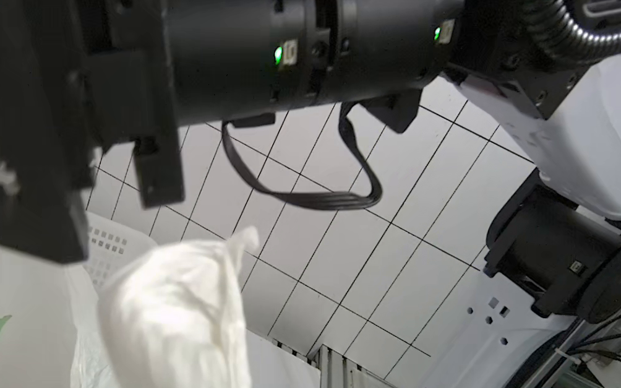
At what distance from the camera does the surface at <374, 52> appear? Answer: Looks like 15.1 centimetres.
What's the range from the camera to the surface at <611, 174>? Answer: Its depth is about 28.7 centimetres.
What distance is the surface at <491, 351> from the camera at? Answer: Looks like 39.5 centimetres.
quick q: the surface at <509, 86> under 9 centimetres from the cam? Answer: No
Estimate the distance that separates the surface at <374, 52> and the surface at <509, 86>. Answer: Roughly 6.9 centimetres in a straight line.
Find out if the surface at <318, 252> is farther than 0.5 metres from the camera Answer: Yes
